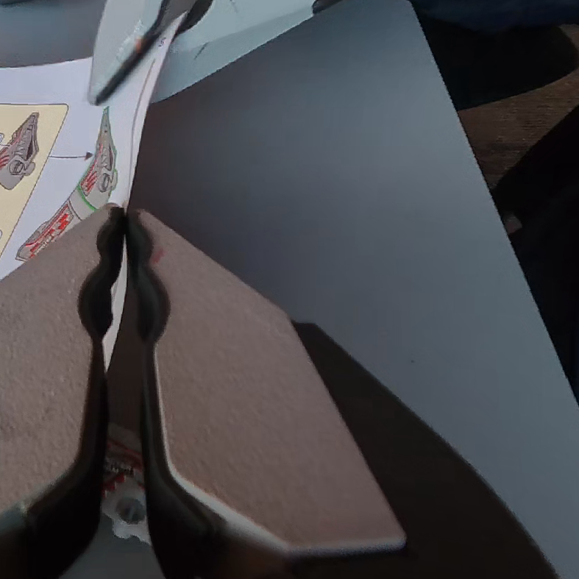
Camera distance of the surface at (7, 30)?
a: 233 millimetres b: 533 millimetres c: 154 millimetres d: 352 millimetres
a: 233 millimetres
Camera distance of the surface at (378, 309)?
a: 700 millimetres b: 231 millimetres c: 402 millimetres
b: 231 millimetres
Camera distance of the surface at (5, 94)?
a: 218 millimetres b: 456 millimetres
a: 218 millimetres
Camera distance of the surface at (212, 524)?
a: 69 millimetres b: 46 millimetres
a: 69 millimetres
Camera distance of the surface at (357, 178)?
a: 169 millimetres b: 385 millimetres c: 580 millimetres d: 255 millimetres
d: 255 millimetres
